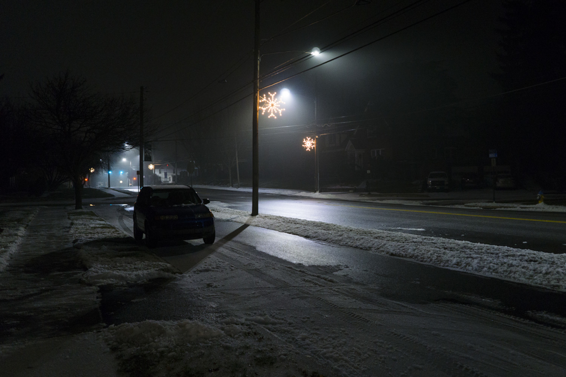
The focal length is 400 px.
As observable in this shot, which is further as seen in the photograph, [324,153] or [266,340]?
[324,153]

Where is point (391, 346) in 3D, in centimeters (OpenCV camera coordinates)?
(117, 171, 426)

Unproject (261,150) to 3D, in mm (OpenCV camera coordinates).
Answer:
(-3955, -6985, 73438)

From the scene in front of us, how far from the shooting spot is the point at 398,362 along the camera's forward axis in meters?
3.89

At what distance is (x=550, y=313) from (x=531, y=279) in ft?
5.55

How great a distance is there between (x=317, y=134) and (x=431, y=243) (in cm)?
2551

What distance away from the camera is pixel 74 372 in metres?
3.72

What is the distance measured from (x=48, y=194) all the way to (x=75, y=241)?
114 ft

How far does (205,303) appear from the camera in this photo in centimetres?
574

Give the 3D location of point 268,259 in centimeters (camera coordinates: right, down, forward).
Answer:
(-32, 161, 898)

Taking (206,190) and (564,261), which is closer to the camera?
(564,261)

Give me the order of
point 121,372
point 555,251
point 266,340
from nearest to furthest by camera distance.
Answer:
point 121,372
point 266,340
point 555,251

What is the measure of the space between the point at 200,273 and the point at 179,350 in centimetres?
364

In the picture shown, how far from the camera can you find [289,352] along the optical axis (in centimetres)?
411

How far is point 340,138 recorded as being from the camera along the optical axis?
6469 centimetres

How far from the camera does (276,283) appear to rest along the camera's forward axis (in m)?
6.86

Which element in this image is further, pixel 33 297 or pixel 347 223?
pixel 347 223

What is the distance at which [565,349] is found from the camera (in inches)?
164

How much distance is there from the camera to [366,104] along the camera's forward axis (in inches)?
2430

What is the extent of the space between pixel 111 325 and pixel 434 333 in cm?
390

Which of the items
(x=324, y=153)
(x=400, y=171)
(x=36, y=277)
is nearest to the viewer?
(x=36, y=277)

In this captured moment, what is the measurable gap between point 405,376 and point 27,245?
11.0 meters

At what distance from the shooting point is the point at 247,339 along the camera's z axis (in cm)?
444
